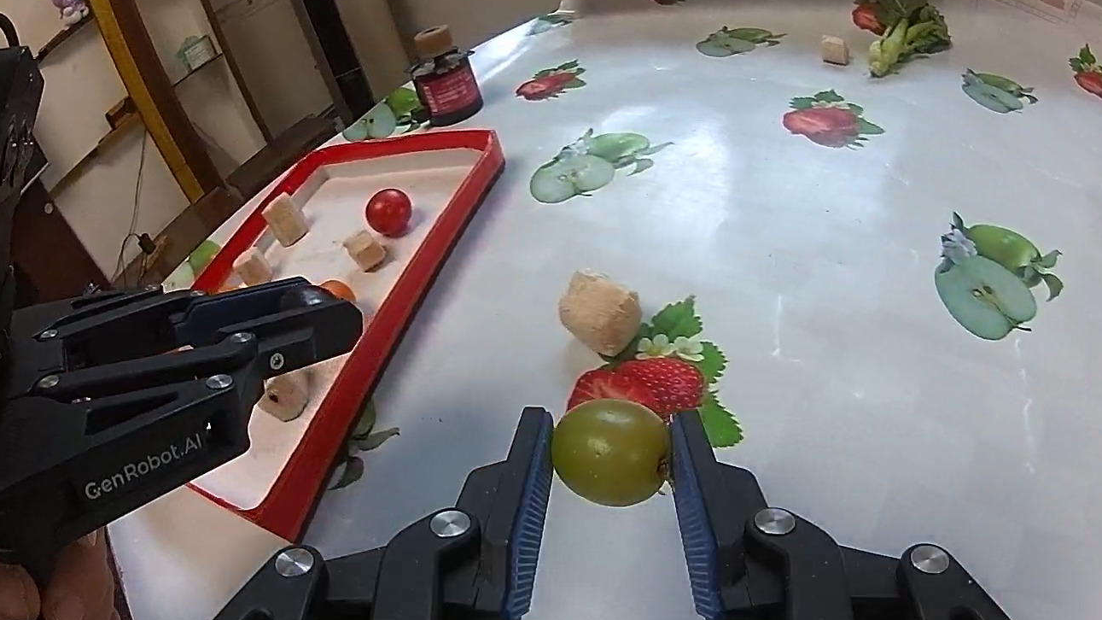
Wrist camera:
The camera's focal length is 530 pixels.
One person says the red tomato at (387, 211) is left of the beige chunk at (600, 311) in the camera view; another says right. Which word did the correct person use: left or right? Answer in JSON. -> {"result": "left"}
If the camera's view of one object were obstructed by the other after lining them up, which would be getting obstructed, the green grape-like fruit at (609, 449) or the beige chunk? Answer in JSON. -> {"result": "the beige chunk"}
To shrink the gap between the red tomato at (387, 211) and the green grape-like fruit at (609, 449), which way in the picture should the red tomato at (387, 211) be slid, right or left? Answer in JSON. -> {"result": "right"}
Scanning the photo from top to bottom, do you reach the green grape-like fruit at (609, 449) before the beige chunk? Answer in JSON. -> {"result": "no"}
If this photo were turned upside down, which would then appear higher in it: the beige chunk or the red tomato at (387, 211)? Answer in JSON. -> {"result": "the beige chunk"}
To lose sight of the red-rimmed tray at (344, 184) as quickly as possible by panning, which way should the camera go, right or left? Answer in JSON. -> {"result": "right"}
